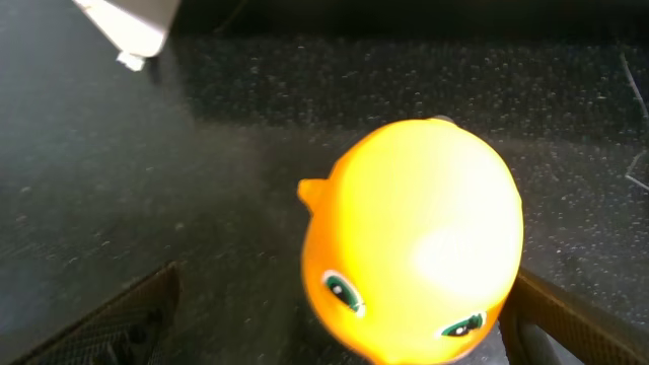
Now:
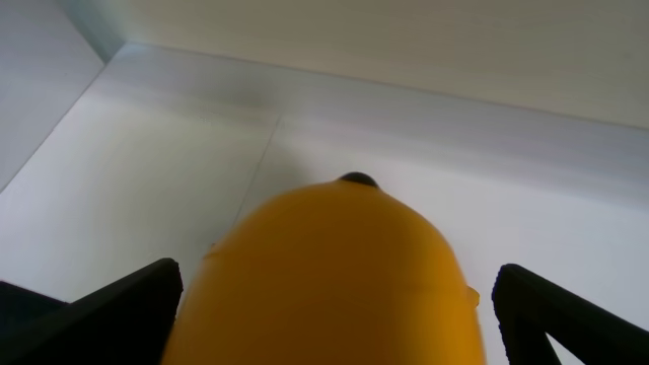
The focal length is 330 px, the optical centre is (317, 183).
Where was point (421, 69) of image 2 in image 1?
out of view
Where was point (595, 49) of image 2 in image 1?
out of view
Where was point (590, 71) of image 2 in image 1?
out of view
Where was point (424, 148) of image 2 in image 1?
out of view
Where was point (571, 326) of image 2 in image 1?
on the gripper
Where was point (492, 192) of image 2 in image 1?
out of view
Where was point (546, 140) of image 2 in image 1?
out of view
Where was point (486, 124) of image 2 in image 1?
out of view
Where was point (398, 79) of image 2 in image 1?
out of view
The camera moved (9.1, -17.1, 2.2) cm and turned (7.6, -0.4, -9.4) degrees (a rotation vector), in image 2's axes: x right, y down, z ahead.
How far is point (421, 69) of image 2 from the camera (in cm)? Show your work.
In image 1: out of view, so can't triangulate
Depth ≈ 22.1 cm
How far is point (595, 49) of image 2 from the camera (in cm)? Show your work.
In image 1: out of view, so can't triangulate
Depth ≈ 17.7 cm
